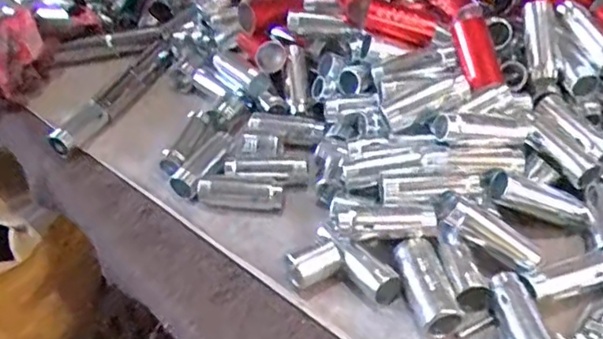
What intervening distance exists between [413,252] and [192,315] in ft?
0.520

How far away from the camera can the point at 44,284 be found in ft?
2.039

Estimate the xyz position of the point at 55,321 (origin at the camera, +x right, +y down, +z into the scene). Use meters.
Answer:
(-0.265, 0.164, 0.639)

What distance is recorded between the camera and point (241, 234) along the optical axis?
0.464 meters

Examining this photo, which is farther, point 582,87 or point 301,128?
point 301,128

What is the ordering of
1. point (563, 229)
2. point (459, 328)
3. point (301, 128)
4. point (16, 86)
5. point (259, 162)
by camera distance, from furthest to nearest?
point (16, 86) > point (301, 128) > point (259, 162) > point (563, 229) > point (459, 328)

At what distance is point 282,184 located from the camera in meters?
0.484

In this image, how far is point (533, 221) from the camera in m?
0.438

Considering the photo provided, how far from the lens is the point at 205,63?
0.613 meters

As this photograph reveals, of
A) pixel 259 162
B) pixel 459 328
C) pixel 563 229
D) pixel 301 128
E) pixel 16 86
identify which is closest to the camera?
pixel 459 328

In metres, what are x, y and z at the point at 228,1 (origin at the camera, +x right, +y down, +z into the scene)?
(-0.080, -0.184, 0.652)

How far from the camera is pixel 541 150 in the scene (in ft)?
1.519

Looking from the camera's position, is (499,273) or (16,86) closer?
(499,273)

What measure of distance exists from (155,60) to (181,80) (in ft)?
0.168

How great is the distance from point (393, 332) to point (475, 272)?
71mm

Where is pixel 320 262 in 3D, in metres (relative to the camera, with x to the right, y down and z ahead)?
(0.013, 0.065, 0.414)

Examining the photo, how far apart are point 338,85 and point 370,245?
161 millimetres

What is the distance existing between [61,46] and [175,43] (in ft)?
0.470

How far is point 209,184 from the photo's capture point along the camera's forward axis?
47.6 centimetres

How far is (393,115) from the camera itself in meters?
0.459

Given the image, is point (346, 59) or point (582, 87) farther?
point (346, 59)

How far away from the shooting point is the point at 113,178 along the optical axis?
0.490 m

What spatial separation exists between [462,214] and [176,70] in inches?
13.62
